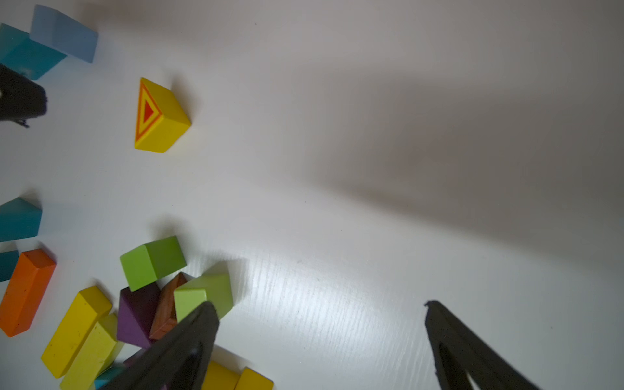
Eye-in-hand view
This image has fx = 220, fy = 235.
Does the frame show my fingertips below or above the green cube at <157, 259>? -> The fingertips appear below the green cube at <157, 259> in the frame.
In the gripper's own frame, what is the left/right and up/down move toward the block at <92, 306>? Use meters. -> Shift 0.217 meters left and 0.099 meters down.
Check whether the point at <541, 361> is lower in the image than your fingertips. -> Yes.
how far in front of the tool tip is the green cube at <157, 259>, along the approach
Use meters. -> It's 0.077 meters.
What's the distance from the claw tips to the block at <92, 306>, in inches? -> Around 9.9 inches to the block at <92, 306>.
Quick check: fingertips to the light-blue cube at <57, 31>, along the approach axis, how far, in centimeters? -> About 16.6 centimeters, forward only.
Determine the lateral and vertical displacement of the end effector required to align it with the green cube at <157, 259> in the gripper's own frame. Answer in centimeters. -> Shift 13.3 centimeters left and 4.1 centimeters down.
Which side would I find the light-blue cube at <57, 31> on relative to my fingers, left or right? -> For the light-blue cube at <57, 31>, it's left.
